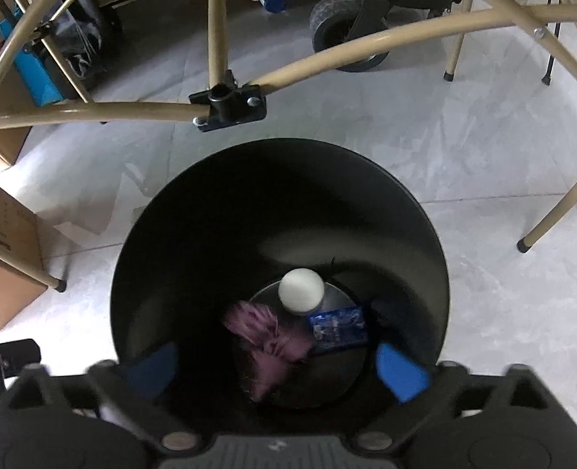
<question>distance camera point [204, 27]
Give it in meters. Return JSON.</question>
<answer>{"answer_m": 0.836}</answer>
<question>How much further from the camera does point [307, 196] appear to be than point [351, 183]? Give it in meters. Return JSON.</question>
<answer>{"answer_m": 0.042}</answer>
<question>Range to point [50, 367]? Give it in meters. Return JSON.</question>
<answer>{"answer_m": 0.445}</answer>
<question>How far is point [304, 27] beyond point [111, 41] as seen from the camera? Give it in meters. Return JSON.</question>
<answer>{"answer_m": 0.188}</answer>
